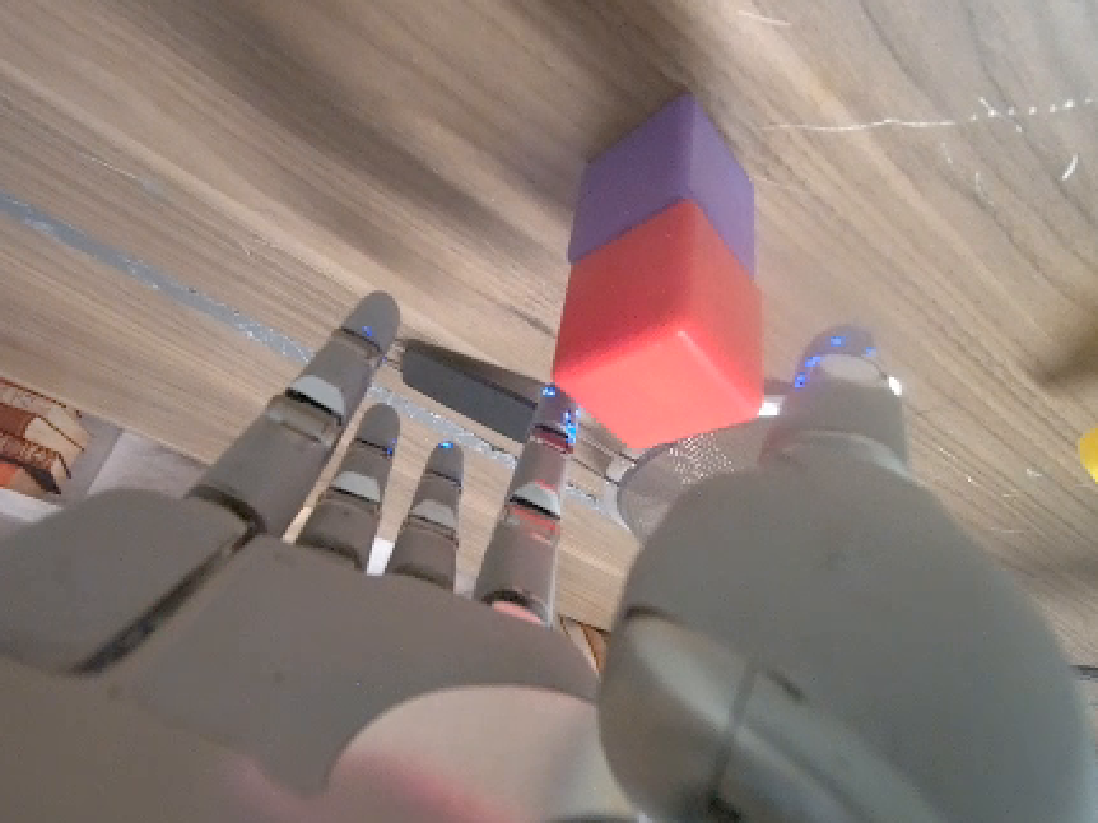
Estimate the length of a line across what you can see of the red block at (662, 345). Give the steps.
True size ≈ 5.3 cm
Opposite edges: (603, 245), (712, 429)
Size in the image = √((712 − 603)² + (429 − 245)²) = 214 px
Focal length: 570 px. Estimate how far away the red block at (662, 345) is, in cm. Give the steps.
Depth = focal length × true size / size in the image = 570 × 5.3 / 214 = 14.1 cm
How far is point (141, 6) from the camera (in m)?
0.181
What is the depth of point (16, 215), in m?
0.283
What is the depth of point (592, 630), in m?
0.683
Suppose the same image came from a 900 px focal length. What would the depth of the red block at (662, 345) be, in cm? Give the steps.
Depth = focal length × true size / size in the image = 900 × 5.3 / 214 = 22.3 cm
